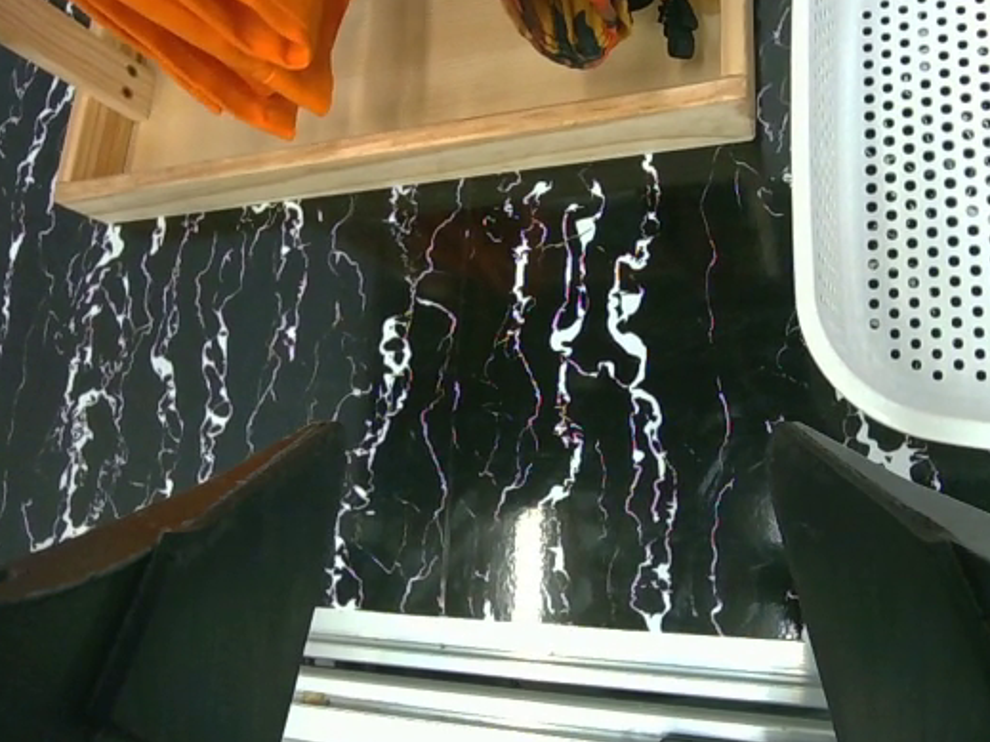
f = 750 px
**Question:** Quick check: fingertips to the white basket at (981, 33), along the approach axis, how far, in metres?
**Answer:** 0.348 metres

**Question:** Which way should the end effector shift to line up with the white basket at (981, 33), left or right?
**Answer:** right

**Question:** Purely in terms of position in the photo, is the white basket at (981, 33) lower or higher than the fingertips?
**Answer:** higher

